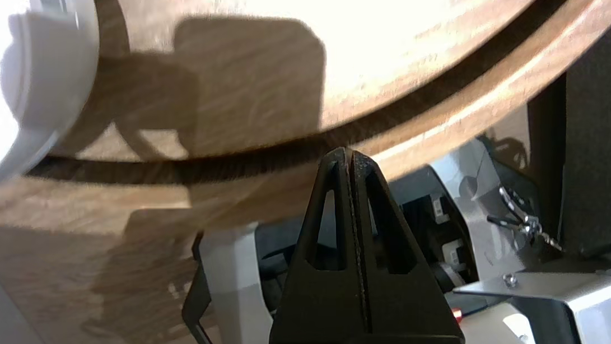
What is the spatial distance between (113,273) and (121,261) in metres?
0.04

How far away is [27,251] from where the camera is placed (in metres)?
0.79

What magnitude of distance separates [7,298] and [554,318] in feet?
3.33

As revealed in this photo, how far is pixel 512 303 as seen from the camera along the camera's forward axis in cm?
30.8

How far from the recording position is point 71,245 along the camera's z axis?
0.79 meters

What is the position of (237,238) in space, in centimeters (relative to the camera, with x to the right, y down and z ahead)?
(-9.5, 9.5, 52.4)

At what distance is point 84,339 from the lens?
0.87m

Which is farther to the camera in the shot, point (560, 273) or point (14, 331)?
point (14, 331)

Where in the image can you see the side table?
(251, 79)

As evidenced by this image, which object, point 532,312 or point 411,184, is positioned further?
point 411,184

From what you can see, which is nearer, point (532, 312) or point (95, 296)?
point (532, 312)

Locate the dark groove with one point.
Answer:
(273, 154)

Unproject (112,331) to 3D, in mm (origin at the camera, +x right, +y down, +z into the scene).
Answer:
(-451, 373, 870)

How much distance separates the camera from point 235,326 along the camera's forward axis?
564mm

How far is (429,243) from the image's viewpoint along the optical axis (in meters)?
0.64

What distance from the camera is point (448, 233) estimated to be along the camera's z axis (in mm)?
627

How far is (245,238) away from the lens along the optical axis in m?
0.52

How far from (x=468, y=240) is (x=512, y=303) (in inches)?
10.54

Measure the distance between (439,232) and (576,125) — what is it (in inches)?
12.02
